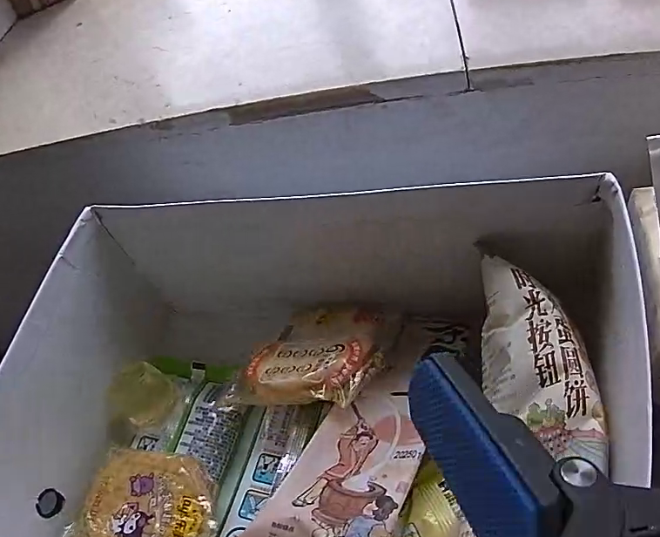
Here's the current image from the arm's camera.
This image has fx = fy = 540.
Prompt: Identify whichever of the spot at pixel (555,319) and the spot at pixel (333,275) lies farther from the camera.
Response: spot at pixel (333,275)

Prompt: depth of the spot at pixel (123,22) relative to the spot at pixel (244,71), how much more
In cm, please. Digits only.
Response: 11.8

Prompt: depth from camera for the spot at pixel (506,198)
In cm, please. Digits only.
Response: 22.9

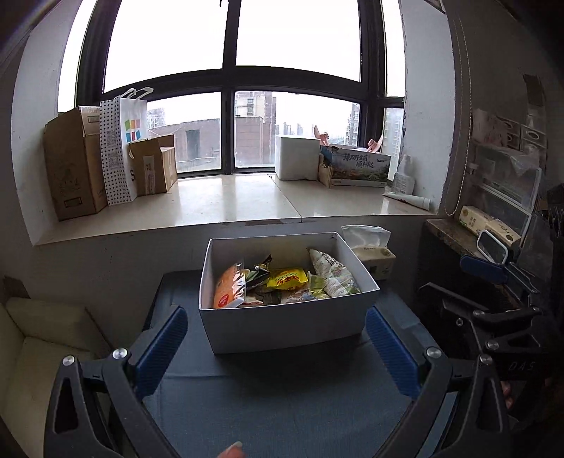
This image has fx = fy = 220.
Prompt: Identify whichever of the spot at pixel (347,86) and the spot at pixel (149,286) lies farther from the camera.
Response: spot at pixel (347,86)

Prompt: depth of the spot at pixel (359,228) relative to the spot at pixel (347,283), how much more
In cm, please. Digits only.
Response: 12.0

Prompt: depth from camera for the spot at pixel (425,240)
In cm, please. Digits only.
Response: 68.3

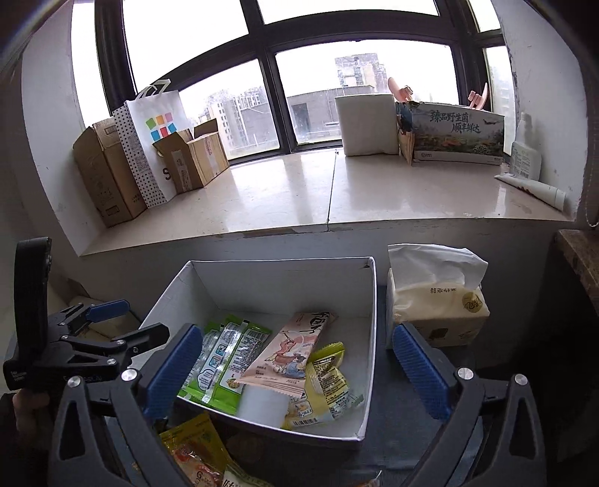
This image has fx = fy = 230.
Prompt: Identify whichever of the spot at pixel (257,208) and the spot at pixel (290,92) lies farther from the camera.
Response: spot at pixel (290,92)

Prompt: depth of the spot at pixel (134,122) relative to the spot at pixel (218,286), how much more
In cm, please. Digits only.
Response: 12.7

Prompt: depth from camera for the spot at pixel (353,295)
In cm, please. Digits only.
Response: 30.6

